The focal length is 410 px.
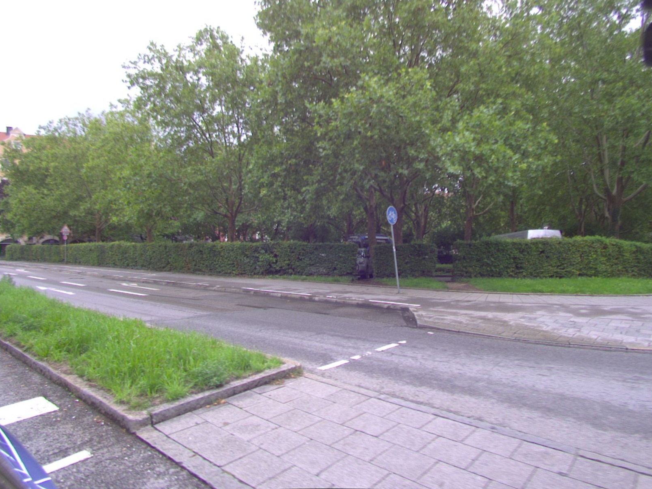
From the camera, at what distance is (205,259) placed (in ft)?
76.9

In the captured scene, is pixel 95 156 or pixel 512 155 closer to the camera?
pixel 512 155

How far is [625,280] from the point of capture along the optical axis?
51.6 feet

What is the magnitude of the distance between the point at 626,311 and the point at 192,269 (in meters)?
21.1

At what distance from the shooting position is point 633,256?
58.2 feet

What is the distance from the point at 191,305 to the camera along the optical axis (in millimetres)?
12164

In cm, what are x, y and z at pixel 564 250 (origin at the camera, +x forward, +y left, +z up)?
(1731, -1025, -25)

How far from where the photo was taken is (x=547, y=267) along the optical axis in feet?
56.9

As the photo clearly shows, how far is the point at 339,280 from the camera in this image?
60.9ft

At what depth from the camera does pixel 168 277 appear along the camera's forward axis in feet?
79.6

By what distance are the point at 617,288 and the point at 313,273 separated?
12.1m

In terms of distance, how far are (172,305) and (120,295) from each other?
473 centimetres

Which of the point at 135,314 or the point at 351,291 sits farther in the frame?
the point at 351,291

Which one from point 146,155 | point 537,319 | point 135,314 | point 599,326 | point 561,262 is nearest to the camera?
point 599,326

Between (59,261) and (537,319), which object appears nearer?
(537,319)

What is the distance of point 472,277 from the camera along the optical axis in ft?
58.8

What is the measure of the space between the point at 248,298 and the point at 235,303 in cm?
182

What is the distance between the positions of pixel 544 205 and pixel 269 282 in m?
38.7

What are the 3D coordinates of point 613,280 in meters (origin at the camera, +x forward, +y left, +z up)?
(15.91, -11.39, -1.37)

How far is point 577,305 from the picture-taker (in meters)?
10.7

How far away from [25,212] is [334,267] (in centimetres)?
3476

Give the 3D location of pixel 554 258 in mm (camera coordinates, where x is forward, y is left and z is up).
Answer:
(17279, -9808, -609)

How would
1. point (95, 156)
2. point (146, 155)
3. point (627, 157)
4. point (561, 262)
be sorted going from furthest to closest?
point (95, 156)
point (146, 155)
point (627, 157)
point (561, 262)
